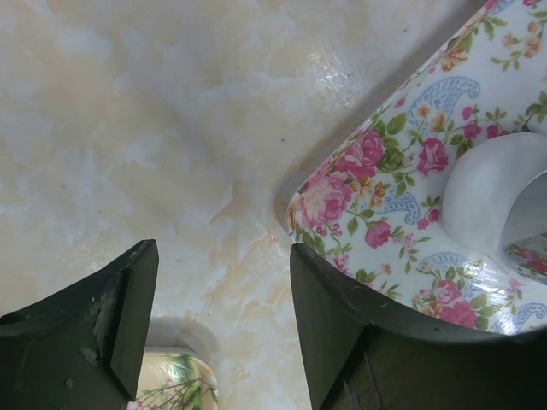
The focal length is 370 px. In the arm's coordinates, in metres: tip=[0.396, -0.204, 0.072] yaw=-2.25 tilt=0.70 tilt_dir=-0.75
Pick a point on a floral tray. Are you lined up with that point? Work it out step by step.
Floral tray: at (492, 89)
Where the gripper would land, going straight down: (215, 224)
Gap right in the picture: about 0.146 m
Gap up in the picture: about 0.072 m
Picture right, in the arm's axes = (cos(yaw), sin(yaw)) = (cos(-2.25), sin(-2.25)) = (-0.628, -0.778)
Picture up, in the arm's axes = (-sin(yaw), cos(yaw)) = (0.778, -0.628)
Move = gap right * picture right + gap up * picture up = 0.146 * (-0.628, -0.778) + 0.072 * (0.778, -0.628) = (-0.036, -0.159) m
Target = tip + move = (0.396, -0.204) + (-0.036, -0.159) = (0.360, -0.363) m
Length of the move = sqrt((-0.036)^2 + (-0.159)^2) = 0.163 m
Lined up (within 0.02 m)? 0.163 >= 0.02, so no
